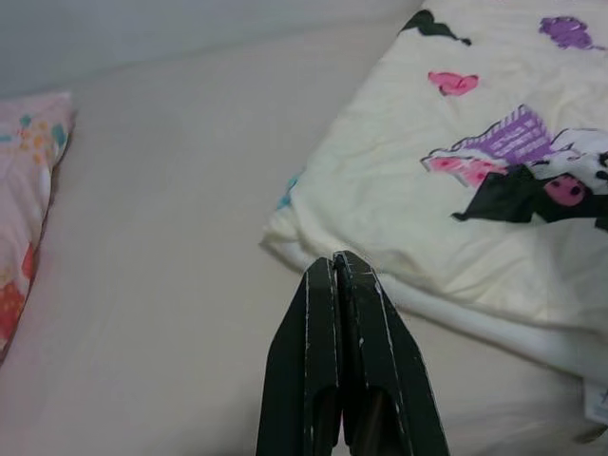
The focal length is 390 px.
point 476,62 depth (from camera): 60.4 centimetres
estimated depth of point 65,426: 40.6 centimetres
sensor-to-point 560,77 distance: 57.3 centimetres
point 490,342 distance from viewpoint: 36.4 centimetres
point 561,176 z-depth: 42.4 centimetres
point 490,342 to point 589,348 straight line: 7.6 centimetres
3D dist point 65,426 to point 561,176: 58.8 centimetres
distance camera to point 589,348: 33.4 centimetres
